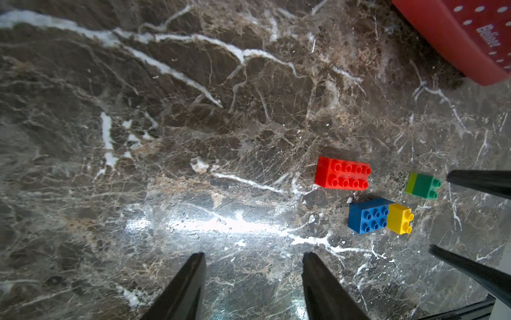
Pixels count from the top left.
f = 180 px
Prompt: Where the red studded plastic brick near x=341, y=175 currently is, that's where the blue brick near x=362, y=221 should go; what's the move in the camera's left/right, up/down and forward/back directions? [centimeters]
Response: left 4.0 / up 5.8 / back 2.6

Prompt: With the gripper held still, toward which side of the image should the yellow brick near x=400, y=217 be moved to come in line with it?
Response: left

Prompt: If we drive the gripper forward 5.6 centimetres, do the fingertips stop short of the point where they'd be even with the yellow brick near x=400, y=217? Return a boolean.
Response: true

